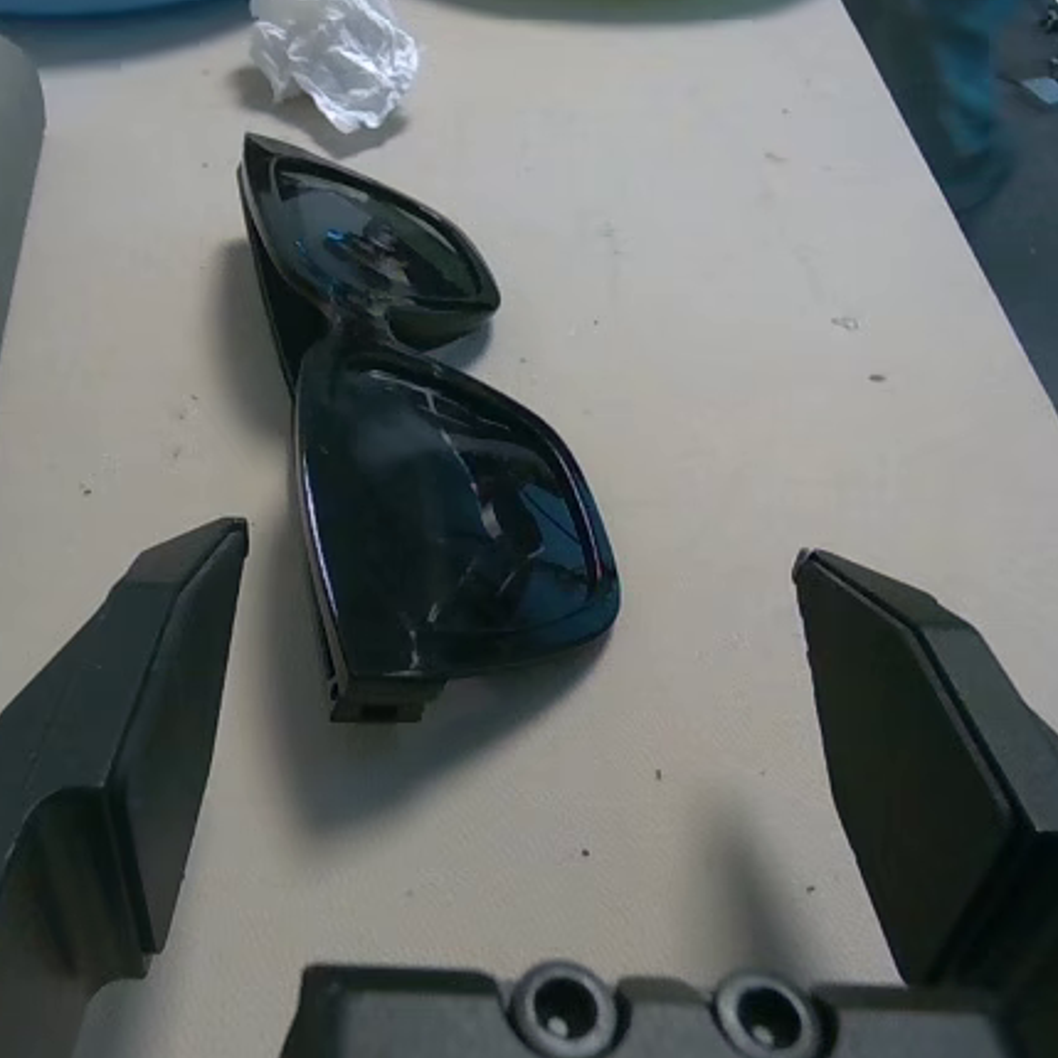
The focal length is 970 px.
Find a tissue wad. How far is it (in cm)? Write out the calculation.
Location: (329, 38)
Edge pixels: (252, 35), (416, 68)
Size in pixels = sqrt((416 - 252)^2 + (68 - 35)^2) = 167 px
Actual size ≈ 4.7 cm
Depth = focal length * actual size / size in pixels = 970 * 4.7 / 167 = 27.3 cm
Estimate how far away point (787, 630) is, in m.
0.160
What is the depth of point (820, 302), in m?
0.222
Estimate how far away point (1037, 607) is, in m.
0.165
